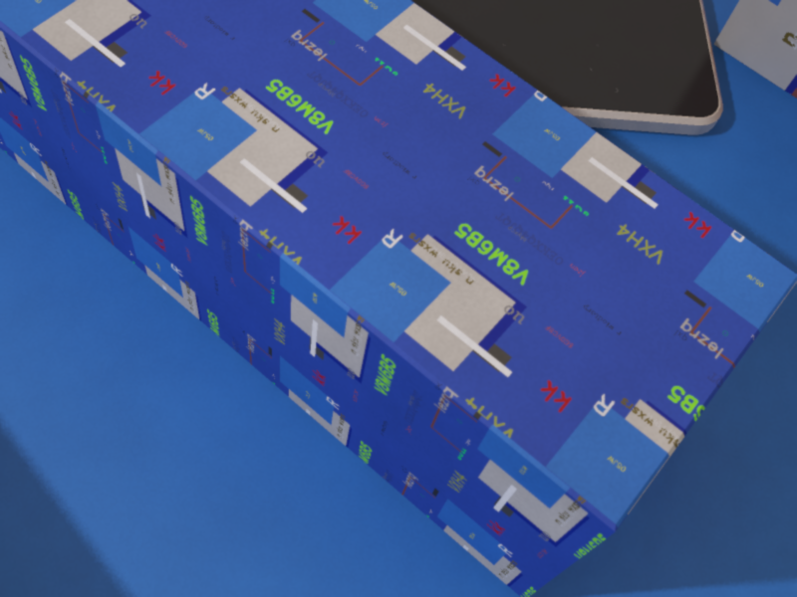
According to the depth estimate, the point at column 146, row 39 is twenty-one centimetres from the camera.
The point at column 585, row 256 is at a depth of nineteen centimetres.
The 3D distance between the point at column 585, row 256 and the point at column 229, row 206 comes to seven centimetres.
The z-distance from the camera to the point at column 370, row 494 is twenty-four centimetres.
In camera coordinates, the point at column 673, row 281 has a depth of nineteen centimetres.
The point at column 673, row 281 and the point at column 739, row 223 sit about eleven centimetres from each other.
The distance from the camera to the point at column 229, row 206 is nineteen centimetres.
